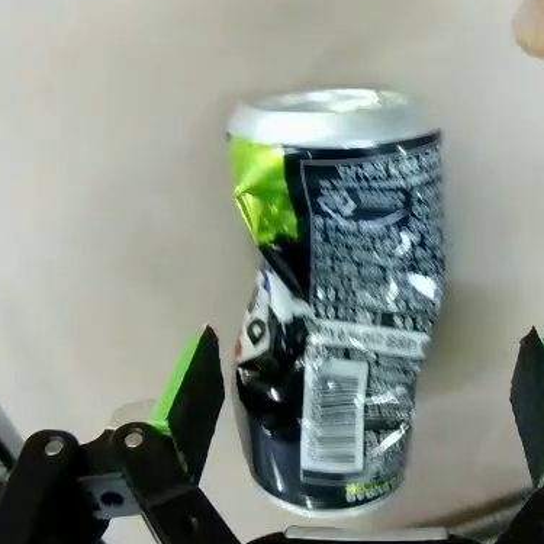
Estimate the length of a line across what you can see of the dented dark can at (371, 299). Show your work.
Real size ≈ 4.9 cm
Endpoints: (249, 303), (443, 297)
Apparent size = sqrt((443 - 249)^2 + (303 - 297)^2) = 194 px
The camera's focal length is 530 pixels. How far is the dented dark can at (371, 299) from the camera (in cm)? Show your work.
Distance from the camera = focal length * real size / apparent size = 530 * 4.9 / 194 = 13.4 cm
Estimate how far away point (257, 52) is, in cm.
14.6
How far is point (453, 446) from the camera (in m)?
0.185
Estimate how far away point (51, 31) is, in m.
0.145
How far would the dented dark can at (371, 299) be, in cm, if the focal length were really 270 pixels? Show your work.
Distance from the camera = focal length * real size / apparent size = 270 * 4.9 / 194 = 6.8 cm
